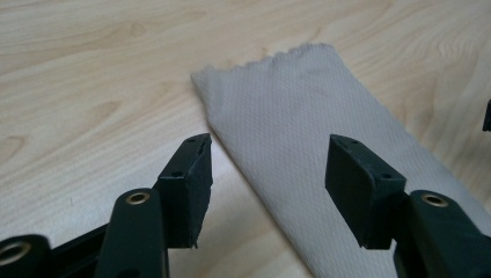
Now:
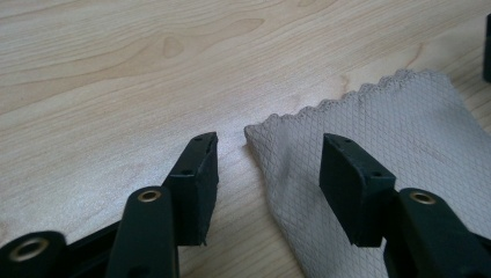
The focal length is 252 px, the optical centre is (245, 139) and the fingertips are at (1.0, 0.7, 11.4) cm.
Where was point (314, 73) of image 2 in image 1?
[242, 46]
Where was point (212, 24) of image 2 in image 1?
[168, 15]
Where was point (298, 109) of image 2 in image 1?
[230, 68]
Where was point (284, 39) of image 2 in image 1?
[221, 25]
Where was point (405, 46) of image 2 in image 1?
[308, 29]
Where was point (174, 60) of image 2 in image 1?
[140, 38]
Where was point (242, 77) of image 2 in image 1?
[191, 48]
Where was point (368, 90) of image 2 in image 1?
[280, 56]
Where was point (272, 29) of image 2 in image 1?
[213, 18]
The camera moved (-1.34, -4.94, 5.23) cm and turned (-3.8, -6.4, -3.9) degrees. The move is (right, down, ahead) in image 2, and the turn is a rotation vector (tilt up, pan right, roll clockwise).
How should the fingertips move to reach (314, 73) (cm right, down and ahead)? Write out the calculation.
In image 1: (242, 46)
Lens distortion: small
Corrected for the turn = (242, 46) rotated by (3.8, 6.4, 3.9) degrees = (278, 27)
Disparity in y = 27 - 73 = -46 px
Pixels from centre = 27 - 139 = -112 px
Depth = (focal length * move down - pixels from centre * move ahead) / disparity = (252 * (-4.94) - (-112) * 5.23) / (-46) = (-1244.88 - (-585.76)) / (-46) = -659.12 / (-46) = 14.3 cm
Right of the camera = (x - centre x) * depth / focal length = (314 - 245) * 14.3 / 252 = 3.9 cm
Down from the camera = (y - centre y) * depth / focal length = (73 - 139) * 14.3 / 252 = -3.7 cm
Offset = (right, down, depth) - fingertips = (3.9, -3.7, 14.3) - (1.0, 0.7, 11.4) = (2.9, -4.4, 2.9) cm
Would closing now pinch that exact spot? no
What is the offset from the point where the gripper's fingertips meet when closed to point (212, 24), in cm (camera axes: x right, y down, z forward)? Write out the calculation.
In image 1: (168, 15)
Lens distortion: small
Corrected for the turn = (168, 15) rotated by (3.8, 6.4, 3.9) degrees = (205, -7)
Disparity in y = -7 - 24 = -31 px
Pixels from centre = -7 - 139 = -146 px
Depth = (focal length * move down - pixels from centre * move ahead) / disparity = (252 * (-4.94) - (-146) * 5.23) / (-31) = (-1244.88 - (-763.58)) / (-31) = -481.3 / (-31) = 15.5 cm
Right of the camera = (x - centre x) * depth / focal length = (212 - 245) * 15.5 / 252 = -2.0 cm
Down from the camera = (y - centre y) * depth / focal length = (24 - 139) * 15.5 / 252 = -7.1 cm
Offset = (right, down, depth) - fingertips = (-2.0, -7.1, 15.5) - (1.0, 0.7, 11.4) = (-3.0, -7.8, 4.1) cm
Would closing now pinch that exact spot? no
